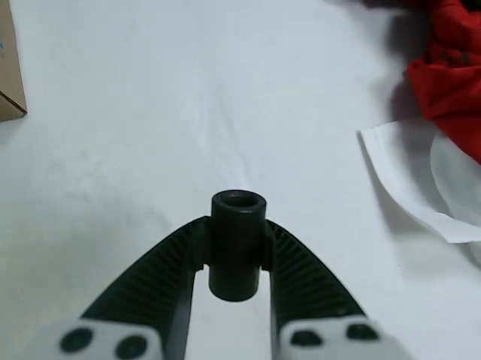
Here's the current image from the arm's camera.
From where the picture was taken, the sleeve near (238, 226) is about 126 millimeters away.
The physical width of the sleeve near (238, 226) comes out to 21 millimeters.
Measured end to end, the sleeve near (238, 226) is approximately 46 millimeters.
